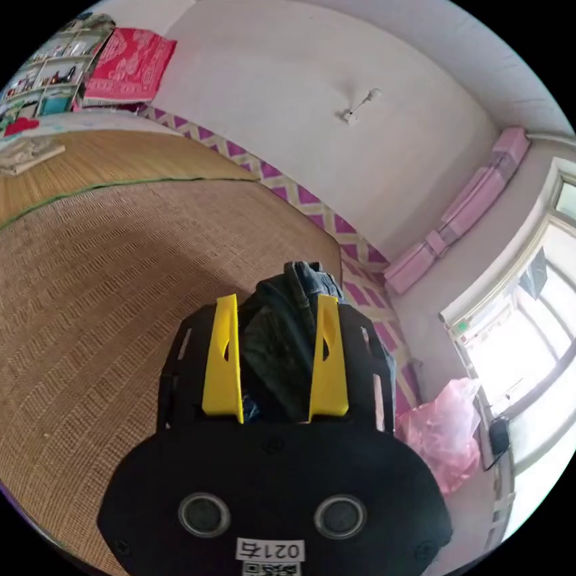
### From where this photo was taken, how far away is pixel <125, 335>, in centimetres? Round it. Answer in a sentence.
In camera coordinates, pixel <125, 335> has a depth of 37 cm.

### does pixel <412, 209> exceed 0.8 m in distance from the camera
yes

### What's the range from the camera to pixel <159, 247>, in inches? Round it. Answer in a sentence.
The depth of pixel <159, 247> is 25 in.

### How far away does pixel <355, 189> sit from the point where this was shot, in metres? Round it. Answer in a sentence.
The distance from the camera to pixel <355, 189> is 2.10 m.

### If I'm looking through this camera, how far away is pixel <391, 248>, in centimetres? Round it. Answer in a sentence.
The depth of pixel <391, 248> is 235 cm.

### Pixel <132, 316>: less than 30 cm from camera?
no

